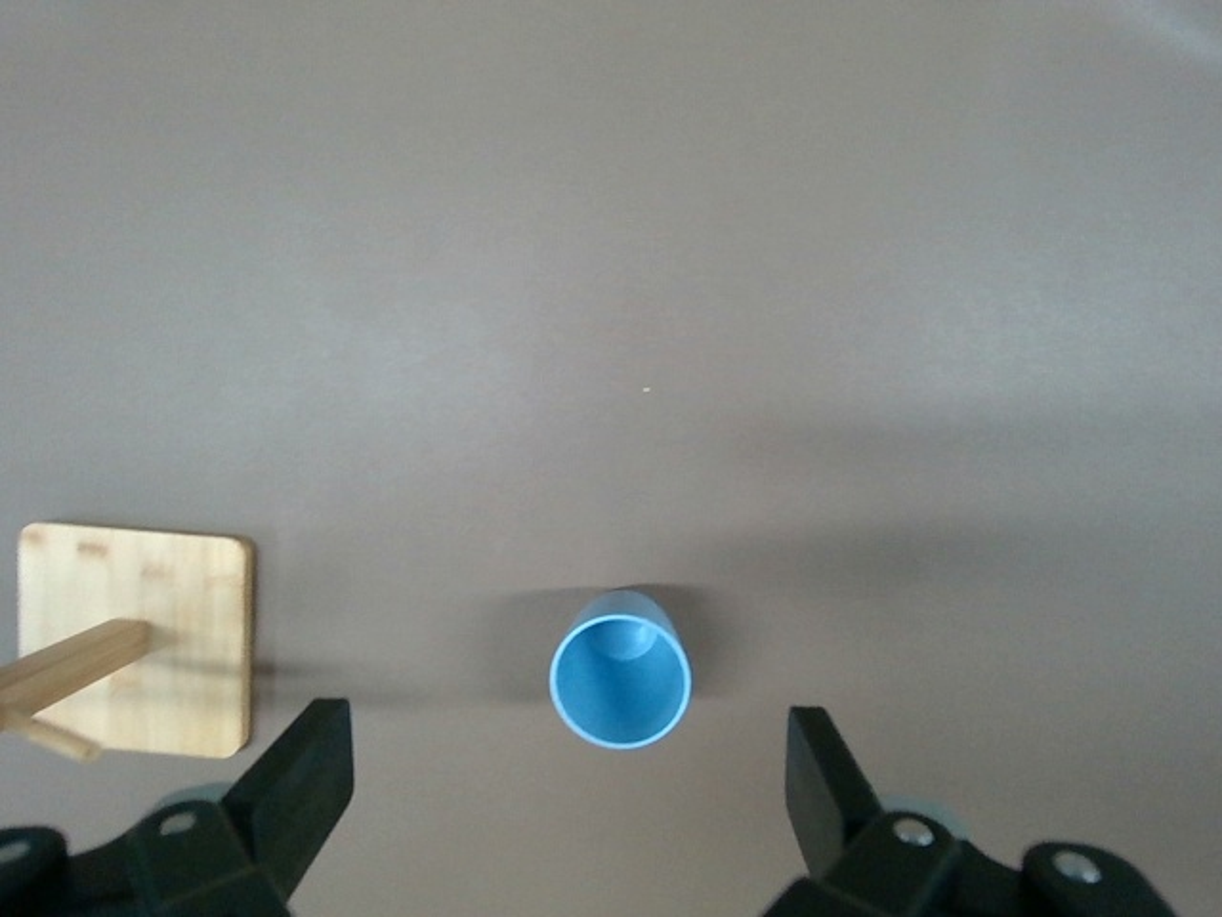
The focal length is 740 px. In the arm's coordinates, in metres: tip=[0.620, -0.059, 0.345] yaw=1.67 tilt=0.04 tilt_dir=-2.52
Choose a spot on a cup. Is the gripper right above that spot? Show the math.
Cup: at (621, 673)
Going straight down, the gripper lands at: (613, 529)
Offset right in the image ≈ 0.004 m
Offset up in the image ≈ -0.097 m
Image right, in the arm's axes = (cos(yaw), sin(yaw)) = (cos(1.67), sin(1.67)) = (-0.099, 0.995)
Image up, in the arm's axes = (-sin(yaw), cos(yaw)) = (-0.995, -0.099)
Move = offset right * image right + offset up * image up = 0.004 * (-0.099, 0.995) + (-0.097) * (-0.995, -0.099) = (0.096, 0.014) m
New position = tip + move = (0.620, -0.059) + (0.096, 0.014) = (0.716, -0.045) m
Distance to move = sqrt(0.096^2 + 0.014^2) = 0.097 m
Lined up (within 0.02 m)? 0.097 >= 0.02, so no
